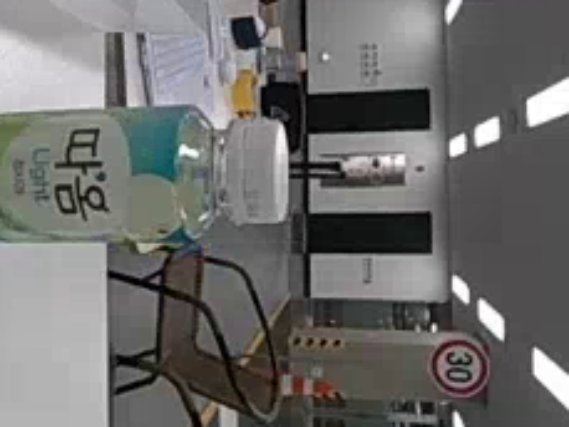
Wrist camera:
bottle visible?
yes
Please report the distance between the lens and the surface at <515, 167>.
5.57m
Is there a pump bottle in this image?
no
Is distance camera to the surface at <93, 58> smaller than 0.67m?
yes
